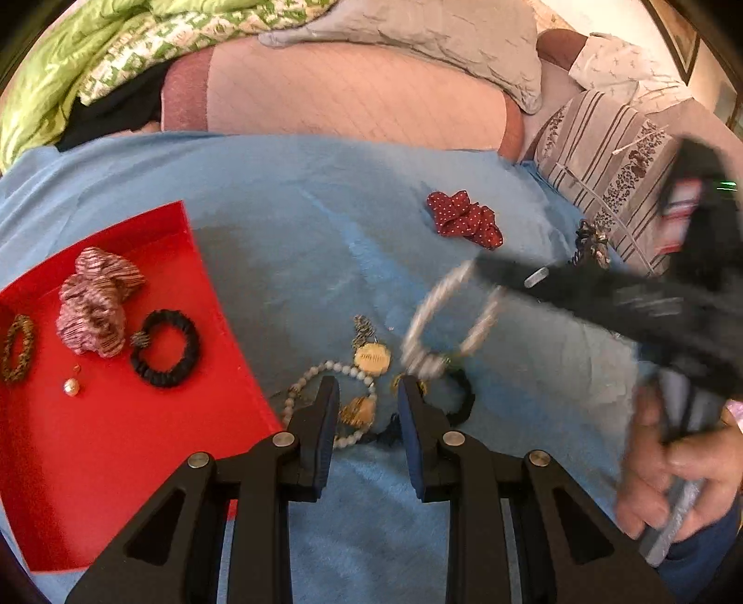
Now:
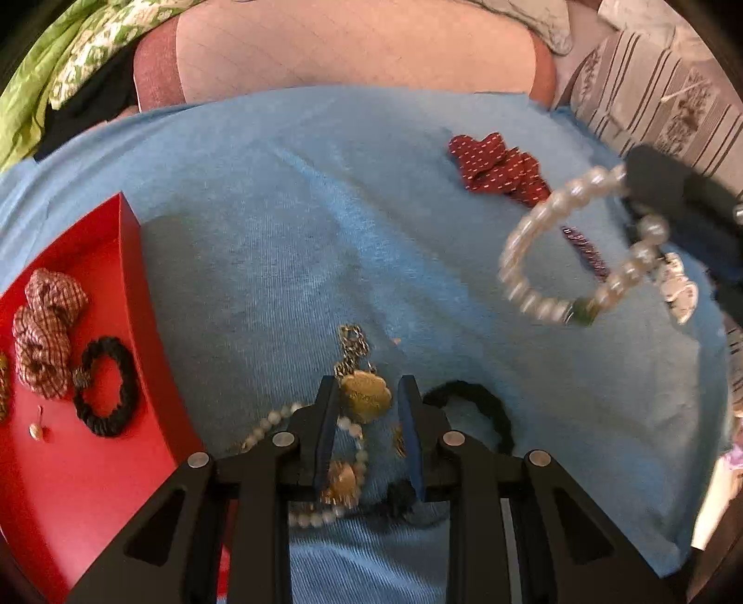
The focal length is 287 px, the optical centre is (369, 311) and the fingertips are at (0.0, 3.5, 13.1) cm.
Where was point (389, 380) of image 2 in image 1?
[389, 352]
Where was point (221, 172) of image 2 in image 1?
[256, 197]
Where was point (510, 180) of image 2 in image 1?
[470, 227]
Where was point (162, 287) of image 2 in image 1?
[217, 279]
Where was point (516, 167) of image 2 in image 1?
[476, 217]
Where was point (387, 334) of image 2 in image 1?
[386, 324]
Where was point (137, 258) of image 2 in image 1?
[200, 254]
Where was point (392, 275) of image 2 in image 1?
[388, 287]
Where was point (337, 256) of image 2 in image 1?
[350, 270]
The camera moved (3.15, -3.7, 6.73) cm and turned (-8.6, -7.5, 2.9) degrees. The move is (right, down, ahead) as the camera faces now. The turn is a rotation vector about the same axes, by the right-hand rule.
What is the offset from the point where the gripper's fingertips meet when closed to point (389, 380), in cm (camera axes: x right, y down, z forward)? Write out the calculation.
In image 1: (389, 352)
Lens distortion: small
With the camera's turn undone = (389, 352) rotated by (8.6, 7.5, -2.9) degrees = (428, 307)
Parallax in y = 307 - 380 = -73 px
Pixels from centre = 307 - 311 = -4 px
Depth = (focal length × move down - pixels from centre × move ahead) / parallax = (287 × (-3.7) - (-4) × 6.73) / (-73) = (-1061.9 - (-26.92)) / (-73) = -1034.98 / (-73) = 14.2 cm
Right of the camera = (x - centre x) × depth / focal length = (389 - 369) × 14.2 / 287 = 1.0 cm
Down from the camera = (y - centre y) × depth / focal length = (380 - 311) × 14.2 / 287 = 3.4 cm
Offset = (right, down, depth) - fingertips = (1.0, 3.4, 14.2) - (0.0, 3.5, 13.1) = (1.0, -0.1, 1.1) cm
Would closing now pinch that exact spot? maybe
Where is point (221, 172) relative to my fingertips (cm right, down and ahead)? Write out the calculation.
In image 1: (256, 197)
Lens distortion: too large to triangulate
Depth by eye ≈ 19.6 cm
Right of the camera ≈ -12.4 cm
Down from the camera ≈ -11.6 cm
Offset = (right, down, depth) - fingertips = (-12.4, -11.6, 19.6) - (0.0, 3.5, 13.1) = (-12.4, -15.1, 6.5) cm
Would closing now pinch that exact spot? no
